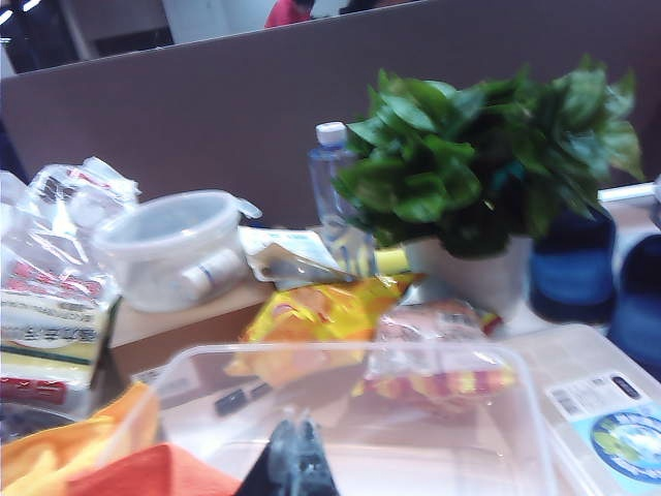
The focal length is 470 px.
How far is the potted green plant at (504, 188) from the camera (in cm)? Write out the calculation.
Actual size ≈ 22.4 cm
Endpoints: (346, 198), (601, 183)
Size in the image = sqrt((601 - 346)^2 + (198 - 183)^2) = 255 px
Depth = focal length * actual size / size in the image = 470 * 22.4 / 255 = 41.3 cm
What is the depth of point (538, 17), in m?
0.626
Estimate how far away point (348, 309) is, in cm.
46.8
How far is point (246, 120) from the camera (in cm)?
65.4
